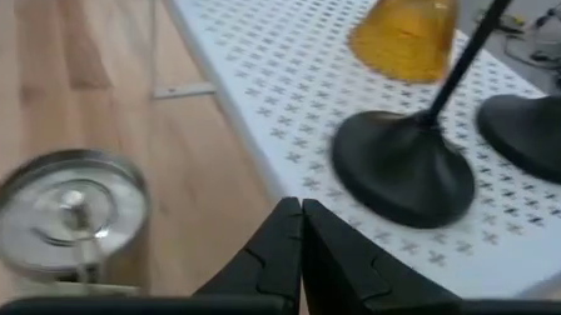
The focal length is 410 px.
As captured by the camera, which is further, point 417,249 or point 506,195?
point 506,195

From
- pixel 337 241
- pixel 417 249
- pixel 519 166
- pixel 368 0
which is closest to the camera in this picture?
pixel 337 241

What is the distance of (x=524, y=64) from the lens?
2.713 metres

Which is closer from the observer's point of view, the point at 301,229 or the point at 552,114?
the point at 301,229

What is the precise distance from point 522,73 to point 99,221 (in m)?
2.962

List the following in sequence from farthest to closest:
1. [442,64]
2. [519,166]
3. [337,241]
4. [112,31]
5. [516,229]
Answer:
[112,31] → [442,64] → [519,166] → [516,229] → [337,241]

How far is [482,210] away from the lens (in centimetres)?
18.9

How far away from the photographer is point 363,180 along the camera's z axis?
0.172 metres

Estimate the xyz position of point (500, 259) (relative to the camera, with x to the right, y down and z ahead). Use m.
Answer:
(0.089, 0.041, 0.171)

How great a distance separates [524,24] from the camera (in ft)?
10.505

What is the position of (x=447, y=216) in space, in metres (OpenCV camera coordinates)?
(0.069, 0.024, 0.173)

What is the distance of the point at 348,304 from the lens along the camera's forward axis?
0.210 ft

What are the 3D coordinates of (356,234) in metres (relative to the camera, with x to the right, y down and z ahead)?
(0.015, 0.015, 0.082)

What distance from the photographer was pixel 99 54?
0.430 metres

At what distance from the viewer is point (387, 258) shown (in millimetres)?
72

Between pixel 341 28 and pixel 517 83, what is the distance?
0.128 meters

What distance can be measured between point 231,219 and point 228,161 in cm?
6.2

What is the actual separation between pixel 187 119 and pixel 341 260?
1.109 ft

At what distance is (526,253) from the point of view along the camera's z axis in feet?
0.580

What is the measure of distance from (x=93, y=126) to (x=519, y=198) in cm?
32.3

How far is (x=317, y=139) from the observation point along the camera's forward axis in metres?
0.198

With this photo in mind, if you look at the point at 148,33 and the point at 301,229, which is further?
the point at 148,33

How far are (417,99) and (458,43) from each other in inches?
3.85
